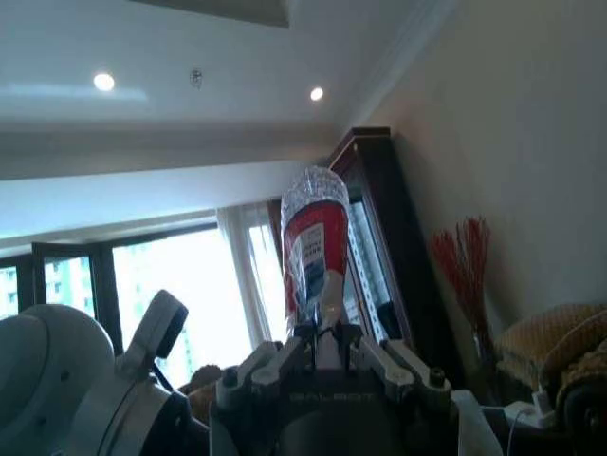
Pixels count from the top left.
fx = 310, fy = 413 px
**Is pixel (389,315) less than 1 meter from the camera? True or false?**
False.

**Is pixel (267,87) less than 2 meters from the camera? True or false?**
False.

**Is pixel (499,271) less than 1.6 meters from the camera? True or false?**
False.

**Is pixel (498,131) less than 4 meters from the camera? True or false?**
True.

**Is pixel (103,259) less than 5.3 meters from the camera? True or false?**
True.

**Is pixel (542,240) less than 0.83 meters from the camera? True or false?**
False.

